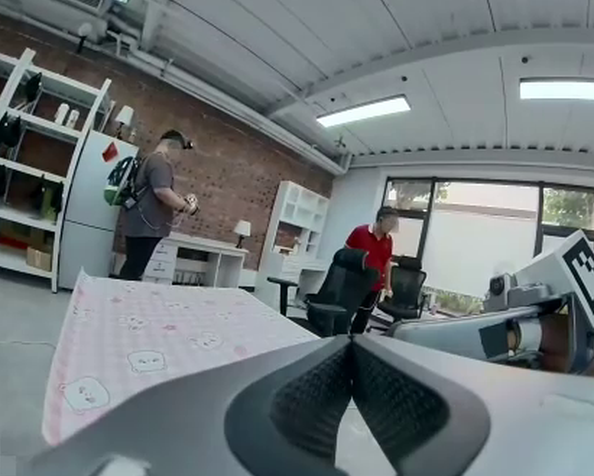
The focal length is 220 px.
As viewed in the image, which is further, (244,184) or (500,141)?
(244,184)

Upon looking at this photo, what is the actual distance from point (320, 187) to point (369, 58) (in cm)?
270.0

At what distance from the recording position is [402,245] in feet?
11.072

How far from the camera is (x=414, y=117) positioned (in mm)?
2253

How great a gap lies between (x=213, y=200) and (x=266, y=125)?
1.293 m

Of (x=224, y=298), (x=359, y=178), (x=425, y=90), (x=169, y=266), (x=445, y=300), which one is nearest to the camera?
(x=224, y=298)

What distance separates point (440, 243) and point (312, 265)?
6.862 ft

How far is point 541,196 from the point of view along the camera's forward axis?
6.007 feet

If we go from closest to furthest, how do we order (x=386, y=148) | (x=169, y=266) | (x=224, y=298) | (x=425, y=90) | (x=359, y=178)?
(x=224, y=298)
(x=425, y=90)
(x=169, y=266)
(x=386, y=148)
(x=359, y=178)

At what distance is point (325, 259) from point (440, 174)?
2.571 metres

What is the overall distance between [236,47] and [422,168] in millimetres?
3133

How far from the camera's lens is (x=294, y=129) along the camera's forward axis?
3609 mm

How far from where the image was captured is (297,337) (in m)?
0.686

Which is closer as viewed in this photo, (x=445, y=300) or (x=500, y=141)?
(x=500, y=141)

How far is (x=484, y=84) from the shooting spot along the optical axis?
1.288 meters

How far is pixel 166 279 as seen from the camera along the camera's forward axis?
2350 mm

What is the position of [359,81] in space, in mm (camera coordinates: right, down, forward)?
(548, -1566, 1823)

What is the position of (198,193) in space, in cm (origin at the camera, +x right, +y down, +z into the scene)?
(-135.3, -59.8, 294.5)

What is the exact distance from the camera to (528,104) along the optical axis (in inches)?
46.17

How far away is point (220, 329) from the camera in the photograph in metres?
0.643

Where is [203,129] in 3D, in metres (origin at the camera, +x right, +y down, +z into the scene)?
(-1.327, -1.449, 2.800)

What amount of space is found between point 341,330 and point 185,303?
0.977 meters
